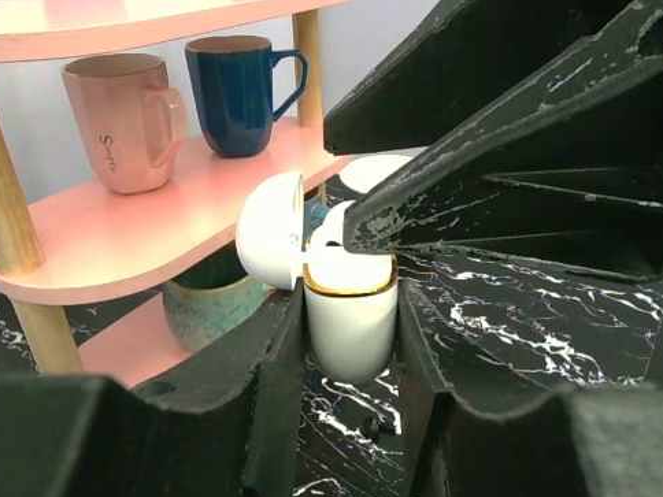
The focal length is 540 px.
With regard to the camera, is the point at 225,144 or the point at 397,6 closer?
the point at 225,144

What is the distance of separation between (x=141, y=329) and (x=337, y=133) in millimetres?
490

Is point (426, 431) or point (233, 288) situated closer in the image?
point (426, 431)

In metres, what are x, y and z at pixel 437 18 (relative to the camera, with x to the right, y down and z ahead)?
(0.029, -0.062, 0.140)

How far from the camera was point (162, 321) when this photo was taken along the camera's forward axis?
593 mm

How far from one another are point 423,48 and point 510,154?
46 mm

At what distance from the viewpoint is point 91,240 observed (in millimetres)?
424

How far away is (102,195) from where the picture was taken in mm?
493

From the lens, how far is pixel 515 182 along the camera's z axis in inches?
4.62

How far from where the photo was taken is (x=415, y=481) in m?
0.09

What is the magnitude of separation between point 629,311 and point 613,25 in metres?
0.63

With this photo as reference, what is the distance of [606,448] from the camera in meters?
0.03

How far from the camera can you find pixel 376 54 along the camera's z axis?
36.19 inches

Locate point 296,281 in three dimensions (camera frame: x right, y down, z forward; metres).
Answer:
(-0.008, 0.008, 0.131)

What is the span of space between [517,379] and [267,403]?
0.120 ft

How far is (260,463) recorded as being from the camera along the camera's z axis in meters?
0.07

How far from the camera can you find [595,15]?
0.462ft

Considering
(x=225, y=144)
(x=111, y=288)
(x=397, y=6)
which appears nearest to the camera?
(x=111, y=288)

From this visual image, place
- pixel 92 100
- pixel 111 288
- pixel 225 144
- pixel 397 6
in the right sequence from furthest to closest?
pixel 397 6 > pixel 225 144 > pixel 92 100 > pixel 111 288

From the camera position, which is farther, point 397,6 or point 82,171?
point 397,6

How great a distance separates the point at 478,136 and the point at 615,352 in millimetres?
562

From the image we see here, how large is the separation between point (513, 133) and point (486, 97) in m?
0.05

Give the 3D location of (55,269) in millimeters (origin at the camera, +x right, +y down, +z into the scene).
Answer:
(-198, 14, 392)
